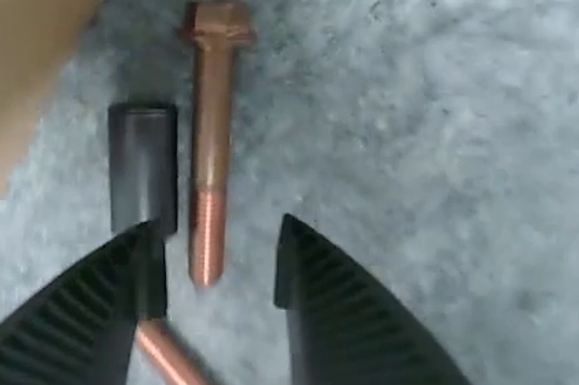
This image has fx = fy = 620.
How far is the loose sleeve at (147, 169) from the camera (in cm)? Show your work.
Actual span ≈ 1.7 cm
Edge pixels: (109, 169), (177, 169)
Apparent span = 177 − 109 = 68 px
Depth = focal length × actual span / apparent span = 620 × 1.7 / 68 = 15.5 cm
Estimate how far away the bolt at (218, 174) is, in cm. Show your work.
Actual span ≈ 7.3 cm
Edge pixels: (218, 2), (218, 276)
Apparent span = 276 − 2 = 274 px
Depth = focal length × actual span / apparent span = 620 × 7.3 / 274 = 16.5 cm
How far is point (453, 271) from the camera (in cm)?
16.4
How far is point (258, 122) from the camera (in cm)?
16.4
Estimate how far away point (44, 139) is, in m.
0.174
